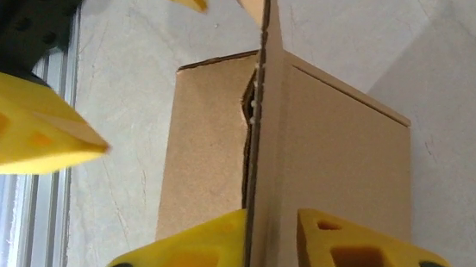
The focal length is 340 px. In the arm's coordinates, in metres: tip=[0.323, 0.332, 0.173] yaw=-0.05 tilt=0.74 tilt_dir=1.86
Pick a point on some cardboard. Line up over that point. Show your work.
Cardboard: pixel (320, 145)
Spot straight below the gripper: (342, 199)
Gap right in the picture ≈ 0.007 m (measured parallel to the ground, though from here the point appears left of the landing spot)
Gap up in the picture ≈ 0.026 m
Picture right, in the arm's axes = (cos(yaw), sin(yaw)) = (cos(-0.05), sin(-0.05)) = (0.999, -0.050)
Picture up, in the arm's axes = (-sin(yaw), cos(yaw)) = (0.050, 0.999)
Move = gap right · picture right + gap up · picture up = 0.007 · (0.999, -0.050) + 0.026 · (0.050, 0.999) = (0.008, 0.026) m
New position = tip + move = (0.323, 0.332) + (0.008, 0.026) = (0.331, 0.358) m
Length of the move = √(0.008² + 0.026²) = 0.027 m
Lined up to begin with (within 0.02 m)? 0.027 ≥ 0.02, so no
